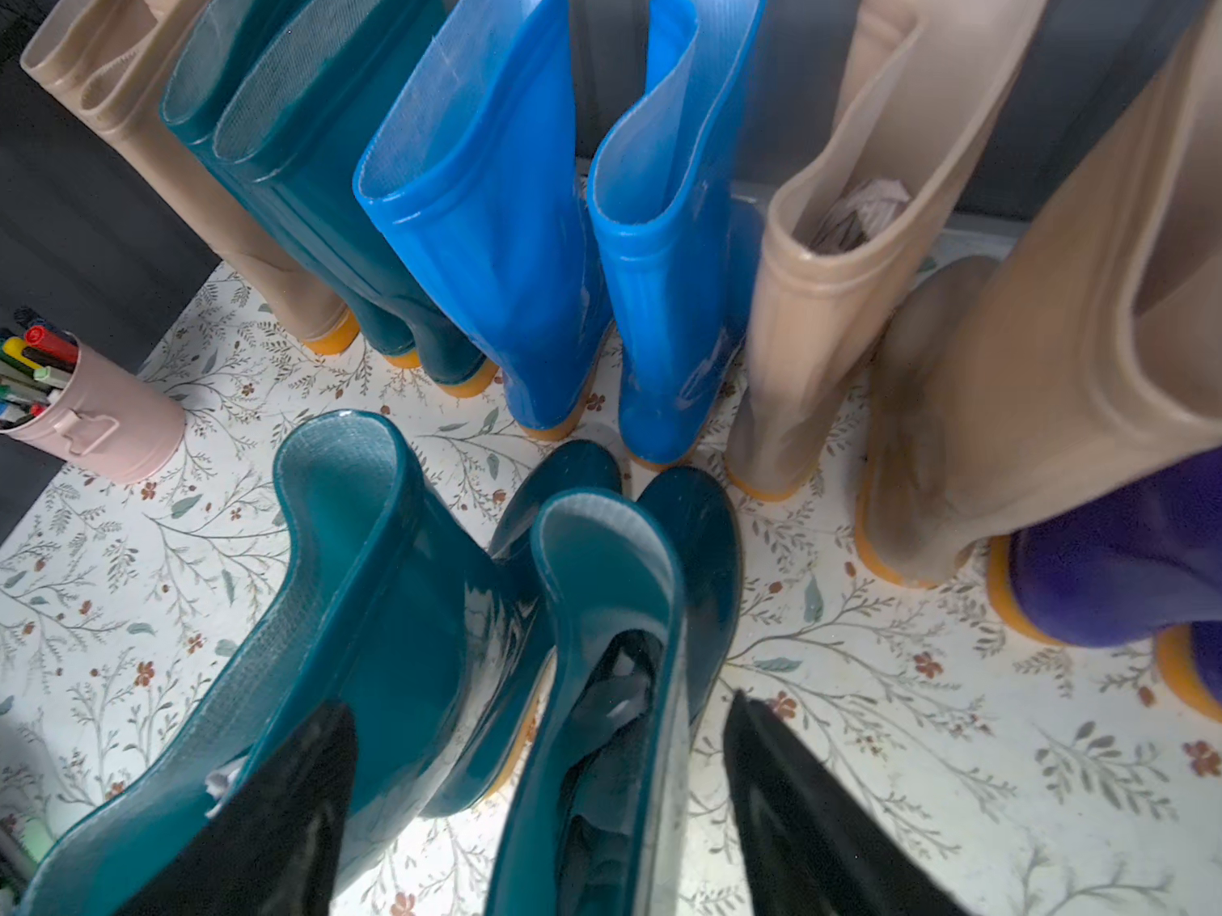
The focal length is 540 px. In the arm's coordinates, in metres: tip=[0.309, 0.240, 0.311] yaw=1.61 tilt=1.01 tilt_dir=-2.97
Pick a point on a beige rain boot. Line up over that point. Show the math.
Beige rain boot: at (104, 82)
Spot straight below the gripper: (648, 758)
Gap right in the image ≈ -0.282 m
Gap up in the image ≈ 0.329 m
Image right, in the arm's axes = (cos(yaw), sin(yaw)) = (cos(1.61), sin(1.61)) = (-0.039, 0.999)
Image up, in the arm's axes = (-sin(yaw), cos(yaw)) = (-0.999, -0.039)
Move = gap right × image right + gap up × image up = -0.282 × (-0.039, 0.999) + 0.329 × (-0.999, -0.039) = (-0.318, -0.295) m
New position = tip + move = (0.309, 0.240) + (-0.318, -0.295) = (-0.009, -0.055) m
Length of the move = √((-0.318)² + (-0.295)²) = 0.434 m
Lined up before moving (within 0.02 m)? 0.434 ≥ 0.02, so no
